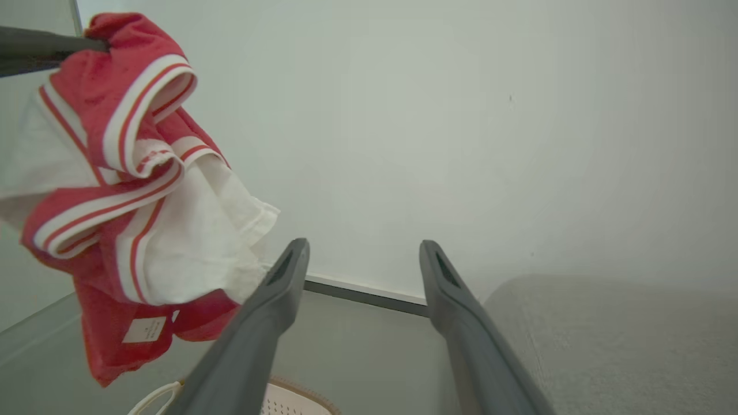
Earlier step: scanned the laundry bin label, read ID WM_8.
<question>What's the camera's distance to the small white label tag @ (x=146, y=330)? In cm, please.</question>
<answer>23.6</answer>
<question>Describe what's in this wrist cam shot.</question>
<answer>A bunched-up red and white striped cloth or garment hangs from a dark gripper-like tip at the left, with two dark gripper fingers in front, a pale wall behind, a grey textured surface at right and part of a light basket-like object at the bottom.</answer>
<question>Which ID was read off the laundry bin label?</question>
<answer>WM_8</answer>
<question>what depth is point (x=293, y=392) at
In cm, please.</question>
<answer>46.3</answer>
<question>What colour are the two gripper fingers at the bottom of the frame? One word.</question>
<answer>Grey</answer>
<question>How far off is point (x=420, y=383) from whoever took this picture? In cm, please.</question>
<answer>63.3</answer>
